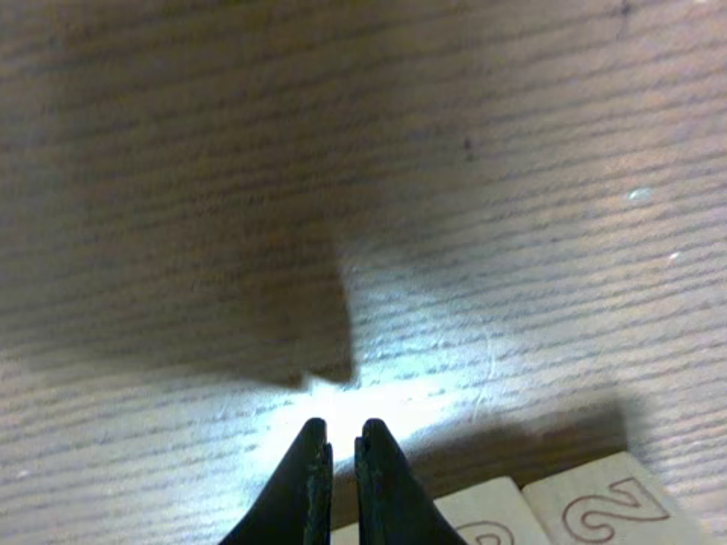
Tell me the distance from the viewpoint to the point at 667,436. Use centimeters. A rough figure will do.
The camera is 13 centimeters from the point at 667,436.
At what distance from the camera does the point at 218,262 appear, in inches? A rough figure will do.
The depth is 4 inches.
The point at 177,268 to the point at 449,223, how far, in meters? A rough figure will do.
About 0.06 meters, straight-line.
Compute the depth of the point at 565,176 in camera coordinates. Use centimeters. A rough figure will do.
Around 10 centimeters.
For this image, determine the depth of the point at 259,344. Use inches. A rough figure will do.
That's 4 inches.
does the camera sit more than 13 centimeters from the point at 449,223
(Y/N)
N
